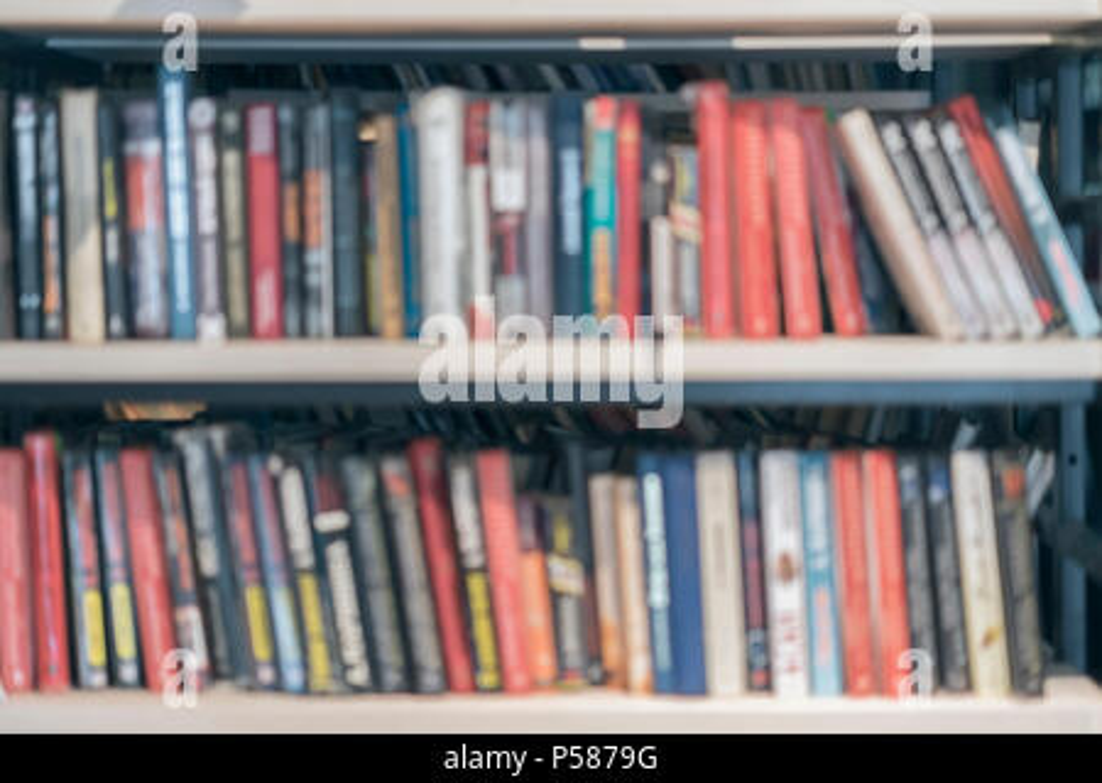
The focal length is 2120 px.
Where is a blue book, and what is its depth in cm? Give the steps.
Position in the image: (177, 201)
Edge pixels: (172, 69), (184, 338)
Span in pixels = √((184 - 172)² + (338 - 69)²) = 269 px
Physical span ≈ 22.5 cm
Distance = focal length × physical span / span in pixels = 2120 × 22.5 / 269 = 177.3 cm
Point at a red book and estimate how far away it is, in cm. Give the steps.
Position in the image: (47, 561)
Edge pixels: (40, 434), (55, 688)
Span in pixels = √((55 - 40)² + (688 - 434)²) = 254 px
Physical span ≈ 21.7 cm
Distance = focal length × physical span / span in pixels = 2120 × 21.7 / 254 = 181.1 cm
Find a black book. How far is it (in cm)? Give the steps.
Position in the image: (346, 218)
Edge pixels: (344, 94), (348, 333)
Span in pixels = √((348 - 344)² + (333 - 94)²) = 239 px
Physical span ≈ 20.1 cm
Distance = focal length × physical span / span in pixels = 2120 × 20.1 / 239 = 178.3 cm
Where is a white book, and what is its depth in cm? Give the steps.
Position in the image: (980, 573)
Edge pixels: (968, 451), (993, 696)
Span in pixels = √((993 - 968)² + (696 - 451)²) = 246 px
Physical span ≈ 20.7 cm
Distance = focal length × physical span / span in pixels = 2120 × 20.7 / 246 = 178.4 cm
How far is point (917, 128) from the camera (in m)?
1.763
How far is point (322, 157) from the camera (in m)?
1.771
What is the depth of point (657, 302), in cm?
177.7
